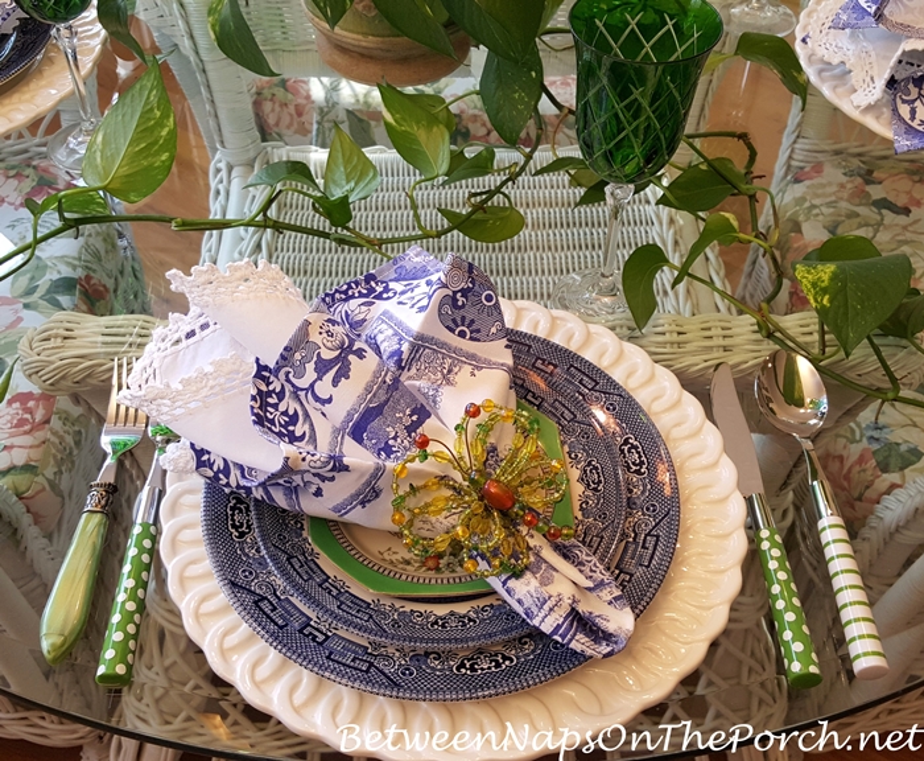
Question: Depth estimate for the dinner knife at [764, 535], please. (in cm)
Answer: 76.9

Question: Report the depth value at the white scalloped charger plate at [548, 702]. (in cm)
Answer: 68.6

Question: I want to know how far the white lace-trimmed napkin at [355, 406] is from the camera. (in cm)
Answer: 70.5

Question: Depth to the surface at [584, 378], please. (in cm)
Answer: 79.2

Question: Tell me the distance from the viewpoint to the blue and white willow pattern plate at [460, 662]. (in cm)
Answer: 67.8

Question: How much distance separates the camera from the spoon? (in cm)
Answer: 85.8

